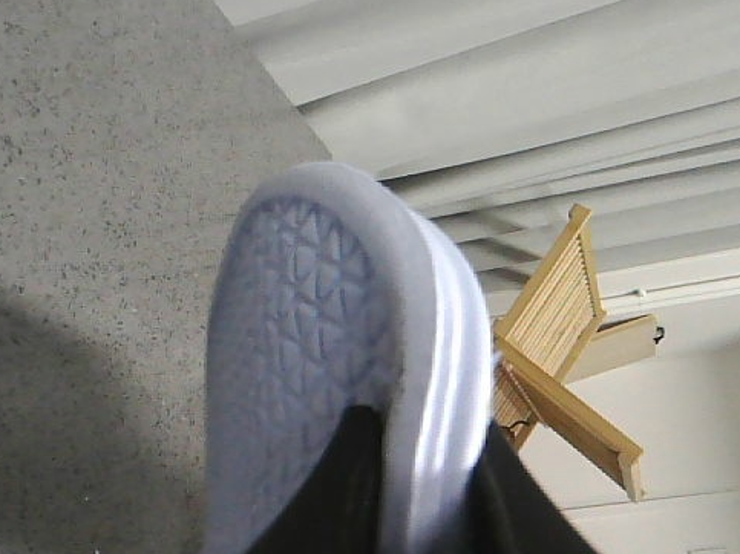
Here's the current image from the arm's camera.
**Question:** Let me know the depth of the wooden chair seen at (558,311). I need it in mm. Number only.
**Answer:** 1089

